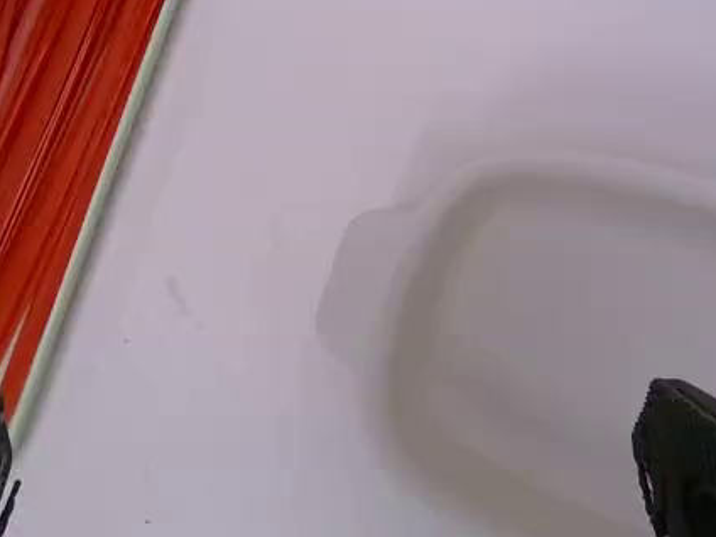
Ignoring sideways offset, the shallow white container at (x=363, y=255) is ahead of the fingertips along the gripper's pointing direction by 14.2 cm.
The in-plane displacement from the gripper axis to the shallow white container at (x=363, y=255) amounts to 1.4 cm to the right and 6.2 cm down.
